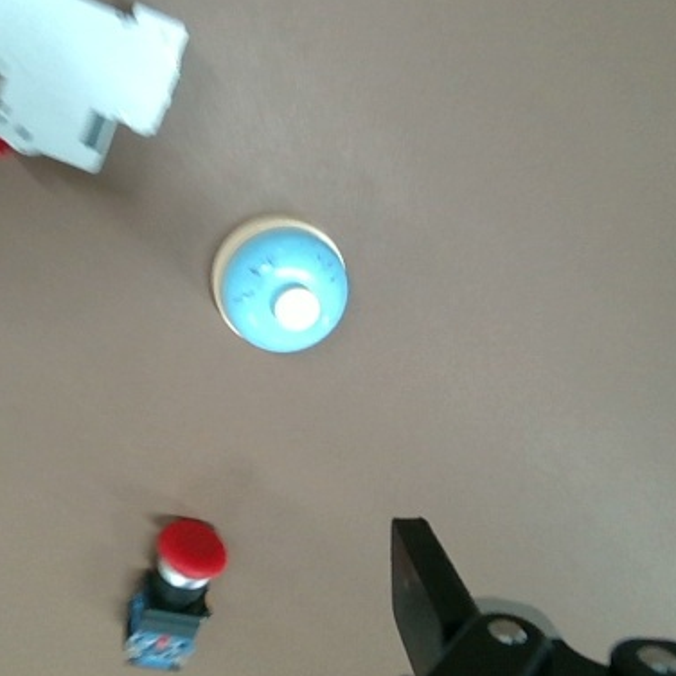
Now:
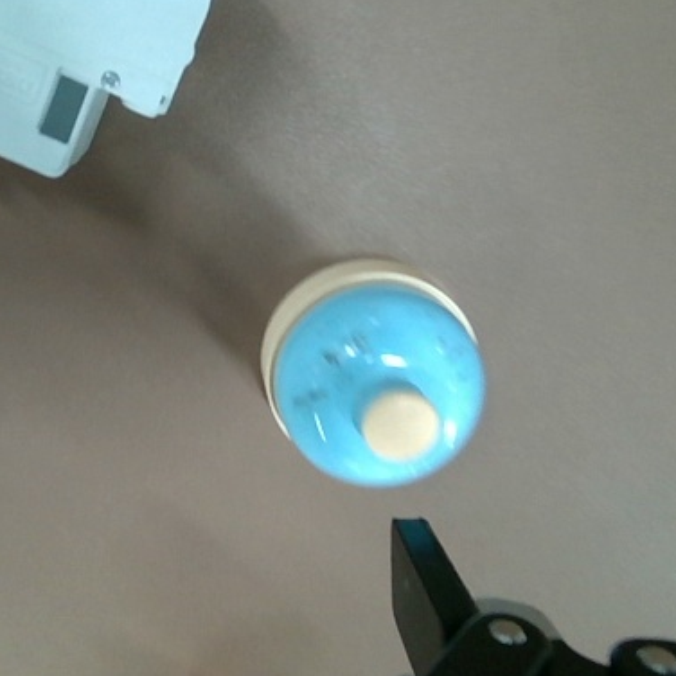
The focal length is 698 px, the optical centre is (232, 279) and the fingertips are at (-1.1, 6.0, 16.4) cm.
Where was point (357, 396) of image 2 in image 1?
[271, 294]
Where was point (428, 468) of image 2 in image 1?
[315, 338]
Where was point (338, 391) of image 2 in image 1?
[260, 291]
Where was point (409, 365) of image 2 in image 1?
[301, 274]
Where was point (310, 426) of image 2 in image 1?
[243, 314]
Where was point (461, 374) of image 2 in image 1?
[332, 278]
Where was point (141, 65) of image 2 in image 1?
[138, 106]
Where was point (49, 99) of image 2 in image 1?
[86, 126]
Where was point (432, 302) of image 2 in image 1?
[314, 238]
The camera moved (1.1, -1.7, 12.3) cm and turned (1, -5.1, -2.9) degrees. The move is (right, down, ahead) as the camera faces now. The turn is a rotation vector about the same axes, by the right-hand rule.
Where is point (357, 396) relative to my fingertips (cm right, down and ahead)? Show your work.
Same point in image 1: (271, 294)
Lens distortion: small
Corrected for the turn = (271, 294) rotated by (-1, 5.1, 2.9) degrees = (333, 310)
Parallax in y = 310 - 396 = -86 px
Pixels from centre = 310 - 279 = 31 px
Depth = (focal length * move down - pixels from centre * move ahead) / parallax = (698 * (-1.7) - 31 * 12.3) / (-86) = (-1186.6 - 381.3) / (-86) = -1567.9 / (-86) = 18.2 cm
Right of the camera = (x - centre x) * depth / focal length = (357 - 232) * 18.2 / 698 = 3.3 cm
Down from the camera = (y - centre y) * depth / focal length = (396 - 279) * 18.2 / 698 = 3.1 cm
From the fingertips = (right, down, depth) - fingertips = (3.3, 3.1, 18.2) - (-1.1, 6.0, 16.4) = (4.4, -2.9, 1.8) cm
Between the fingers? no
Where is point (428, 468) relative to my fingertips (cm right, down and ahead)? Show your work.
Same point in image 1: (315, 338)
Lens distortion: small
Corrected for the turn = (315, 338) rotated by (-1, 5.1, 2.9) degrees = (376, 357)
Parallax in y = 357 - 468 = -111 px
Pixels from centre = 357 - 279 = 78 px
Depth = (focal length * move down - pixels from centre * move ahead) / parallax = (698 * (-1.7) - 78 * 12.3) / (-111) = (-1186.6 - 959.4) / (-111) = -2146 / (-111) = 19.3 cm
Right of the camera = (x - centre x) * depth / focal length = (428 - 232) * 19.3 / 698 = 5.4 cm
Down from the camera = (y - centre y) * depth / focal length = (468 - 279) * 19.3 / 698 = 5.2 cm
From the fingertips = (right, down, depth) - fingertips = (5.4, 5.2, 19.3) - (-1.1, 6.0, 16.4) = (6.5, -0.8, 2.9) cm
Between the fingers? no
